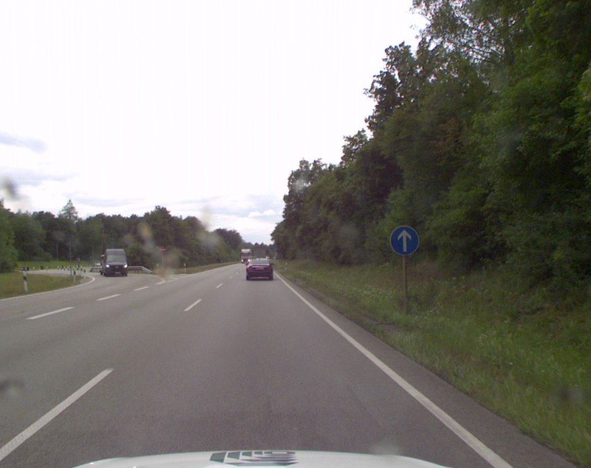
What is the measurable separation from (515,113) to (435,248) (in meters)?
11.2

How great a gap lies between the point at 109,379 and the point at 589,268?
977 centimetres

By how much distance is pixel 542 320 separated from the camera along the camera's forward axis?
10.7m

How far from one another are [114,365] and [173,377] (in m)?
1.18

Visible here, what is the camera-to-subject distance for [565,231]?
11.1 m

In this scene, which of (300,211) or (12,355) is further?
(300,211)

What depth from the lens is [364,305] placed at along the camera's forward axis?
15344mm

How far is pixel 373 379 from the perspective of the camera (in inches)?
246

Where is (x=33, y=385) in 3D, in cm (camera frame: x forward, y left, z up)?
(587, 315, -178)

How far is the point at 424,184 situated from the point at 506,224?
27.6 feet

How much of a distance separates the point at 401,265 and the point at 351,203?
11.8m

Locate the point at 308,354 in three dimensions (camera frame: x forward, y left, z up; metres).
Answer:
(7.83, -0.15, -1.80)

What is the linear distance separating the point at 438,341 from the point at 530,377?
2833 millimetres

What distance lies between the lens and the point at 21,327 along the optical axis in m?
11.0

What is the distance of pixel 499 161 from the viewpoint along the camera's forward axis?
40.6ft

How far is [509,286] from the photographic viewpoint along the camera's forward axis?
45.6 ft

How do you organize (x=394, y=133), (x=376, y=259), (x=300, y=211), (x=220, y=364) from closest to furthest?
(x=220, y=364) → (x=394, y=133) → (x=376, y=259) → (x=300, y=211)

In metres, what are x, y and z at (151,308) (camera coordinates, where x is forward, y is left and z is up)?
(15.01, 4.33, -2.18)

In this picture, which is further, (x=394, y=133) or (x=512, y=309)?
(x=394, y=133)

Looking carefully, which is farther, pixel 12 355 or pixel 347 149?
pixel 347 149

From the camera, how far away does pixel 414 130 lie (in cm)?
2112

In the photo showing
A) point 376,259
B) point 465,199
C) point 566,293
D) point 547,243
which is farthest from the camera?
point 376,259

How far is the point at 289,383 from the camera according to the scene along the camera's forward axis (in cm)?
604
